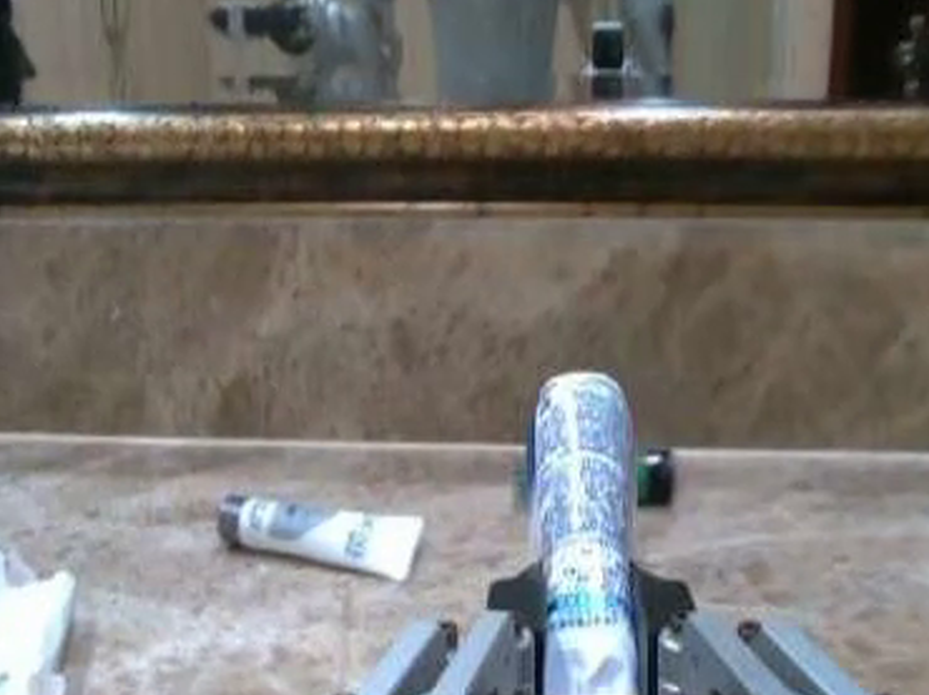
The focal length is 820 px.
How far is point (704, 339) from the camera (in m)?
0.555
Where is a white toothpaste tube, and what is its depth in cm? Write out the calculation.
Pixel: (355, 540)
Edge pixels: (218, 518), (414, 550)
Span in the image = sqrt((414 - 218)^2 + (550 - 518)^2) = 199 px
Physical span: about 11.5 cm
Distance = focal length * physical span / span in the image = 820 * 11.5 / 199 = 47.4 cm
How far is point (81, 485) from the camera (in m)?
0.535
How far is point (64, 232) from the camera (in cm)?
56.9
